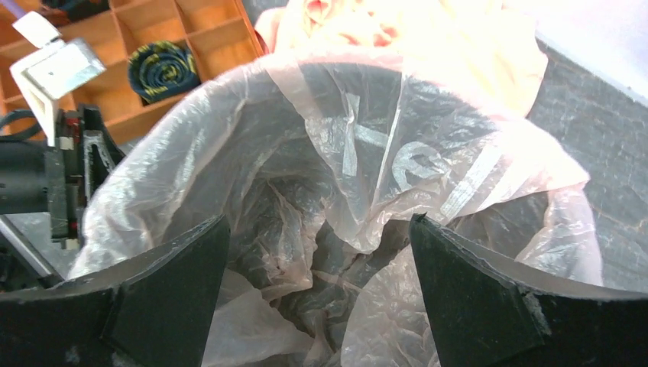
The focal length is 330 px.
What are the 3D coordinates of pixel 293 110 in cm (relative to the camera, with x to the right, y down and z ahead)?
(-1.8, -4.4, 19.8)

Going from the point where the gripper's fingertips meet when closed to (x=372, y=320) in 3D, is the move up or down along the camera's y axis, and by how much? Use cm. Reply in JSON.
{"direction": "down", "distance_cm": 7.3}

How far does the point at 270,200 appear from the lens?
0.288 meters

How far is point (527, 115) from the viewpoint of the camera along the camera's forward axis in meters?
0.468

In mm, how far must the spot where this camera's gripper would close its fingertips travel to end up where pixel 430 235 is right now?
50

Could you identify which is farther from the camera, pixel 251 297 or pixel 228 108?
pixel 251 297

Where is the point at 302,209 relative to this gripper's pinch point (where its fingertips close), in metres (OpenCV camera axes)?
(-0.016, 0.005, 0.147)

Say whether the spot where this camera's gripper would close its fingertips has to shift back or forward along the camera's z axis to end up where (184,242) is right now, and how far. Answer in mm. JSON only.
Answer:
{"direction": "back", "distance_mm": 42}

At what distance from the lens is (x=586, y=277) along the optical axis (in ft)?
0.470

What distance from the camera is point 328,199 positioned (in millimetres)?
287

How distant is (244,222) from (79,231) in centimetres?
12.2

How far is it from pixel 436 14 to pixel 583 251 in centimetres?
44.7

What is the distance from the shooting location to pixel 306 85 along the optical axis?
0.184 meters

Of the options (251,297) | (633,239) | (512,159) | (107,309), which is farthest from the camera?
(633,239)

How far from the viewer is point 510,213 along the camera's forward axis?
168mm

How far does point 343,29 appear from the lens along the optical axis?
1.504ft

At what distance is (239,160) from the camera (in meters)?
0.220

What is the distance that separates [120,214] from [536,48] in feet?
1.873

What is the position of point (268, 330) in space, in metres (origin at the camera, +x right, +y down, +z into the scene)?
(-0.037, 0.101, 0.229)

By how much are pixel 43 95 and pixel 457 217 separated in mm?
278

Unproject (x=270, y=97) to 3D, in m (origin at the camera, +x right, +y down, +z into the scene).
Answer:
(-0.029, -0.049, 0.184)

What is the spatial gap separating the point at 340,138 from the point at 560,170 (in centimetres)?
11.7

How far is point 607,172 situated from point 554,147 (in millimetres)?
400

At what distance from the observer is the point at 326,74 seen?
18.1 centimetres

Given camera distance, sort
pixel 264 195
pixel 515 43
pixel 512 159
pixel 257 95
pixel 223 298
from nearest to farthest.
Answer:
pixel 512 159, pixel 257 95, pixel 223 298, pixel 264 195, pixel 515 43

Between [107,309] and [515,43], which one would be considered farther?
[515,43]
